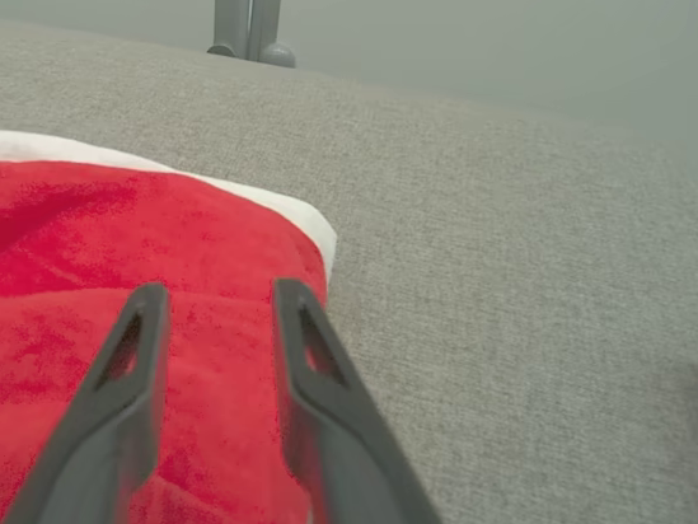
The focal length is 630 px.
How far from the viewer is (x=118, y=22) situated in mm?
682

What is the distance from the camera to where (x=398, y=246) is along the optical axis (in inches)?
9.97

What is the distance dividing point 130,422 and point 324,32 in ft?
2.177

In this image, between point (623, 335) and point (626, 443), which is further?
point (623, 335)

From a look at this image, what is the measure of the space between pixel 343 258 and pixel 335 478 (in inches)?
6.75

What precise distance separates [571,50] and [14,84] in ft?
1.777

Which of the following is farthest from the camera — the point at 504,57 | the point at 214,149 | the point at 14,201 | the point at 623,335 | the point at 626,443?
the point at 504,57

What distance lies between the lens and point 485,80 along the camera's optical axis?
0.697 m

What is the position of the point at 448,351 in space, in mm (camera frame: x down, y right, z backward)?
(29, 31, -219)

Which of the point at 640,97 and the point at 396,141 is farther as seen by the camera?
the point at 640,97

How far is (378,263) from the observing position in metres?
0.243

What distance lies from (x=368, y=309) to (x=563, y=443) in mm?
69

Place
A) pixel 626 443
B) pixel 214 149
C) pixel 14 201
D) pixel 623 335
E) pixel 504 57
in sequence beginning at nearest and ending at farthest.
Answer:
pixel 14 201
pixel 626 443
pixel 623 335
pixel 214 149
pixel 504 57

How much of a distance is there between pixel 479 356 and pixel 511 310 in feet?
0.090

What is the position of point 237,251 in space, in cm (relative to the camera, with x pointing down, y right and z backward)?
(-0.3, -3.1, -17.7)

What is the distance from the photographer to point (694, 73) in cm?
67.1

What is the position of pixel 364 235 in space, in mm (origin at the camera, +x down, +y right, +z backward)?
(-10, 5, -254)

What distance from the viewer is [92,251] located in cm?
16.8

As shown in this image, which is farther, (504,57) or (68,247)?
(504,57)

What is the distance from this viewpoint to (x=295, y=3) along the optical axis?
0.665m

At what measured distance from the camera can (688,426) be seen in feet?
0.718

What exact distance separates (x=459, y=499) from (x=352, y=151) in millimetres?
170

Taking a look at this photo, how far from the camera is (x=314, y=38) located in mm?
687
